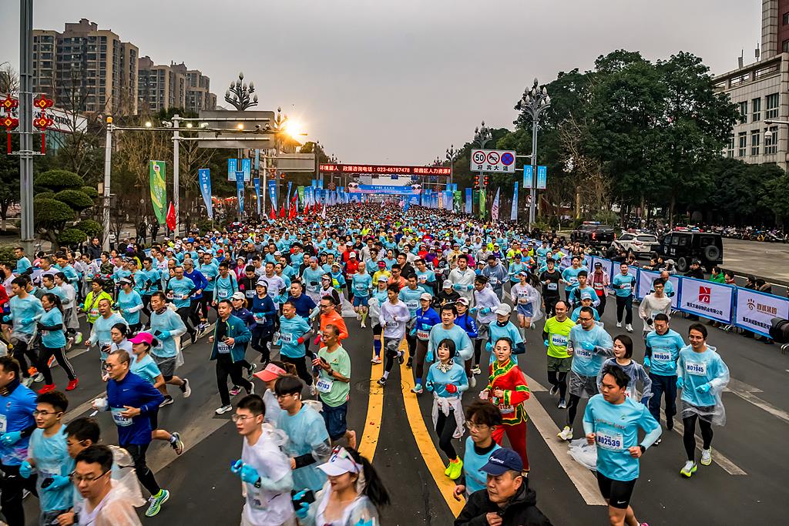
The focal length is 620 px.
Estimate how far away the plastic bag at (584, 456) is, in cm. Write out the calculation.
Opposite edges: (584, 438), (584, 467)
True size: about 23.9 cm
Size in pixels = 467 - 438 = 29 px
Distance = focal length * true size / size in pixels = 620 * 23.9 / 29 = 511.0 cm
